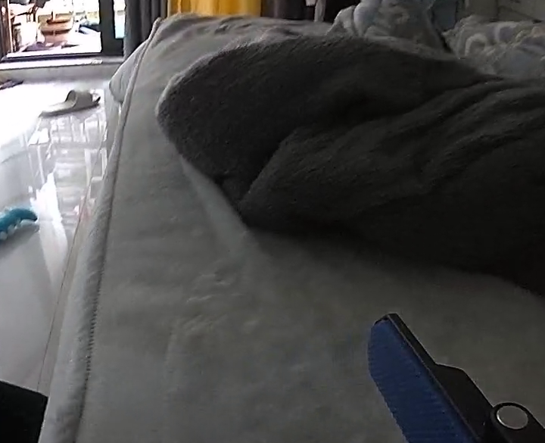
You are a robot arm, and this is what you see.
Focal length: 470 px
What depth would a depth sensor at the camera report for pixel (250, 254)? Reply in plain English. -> Pixel (250, 254) lies at roughly 36 centimeters from the camera.
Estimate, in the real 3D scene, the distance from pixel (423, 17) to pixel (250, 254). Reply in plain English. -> From pixel (423, 17) to pixel (250, 254) it is 60 centimeters.
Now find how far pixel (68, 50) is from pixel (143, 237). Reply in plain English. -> The actual distance between pixel (143, 237) and pixel (68, 50) is close to 236 centimeters.
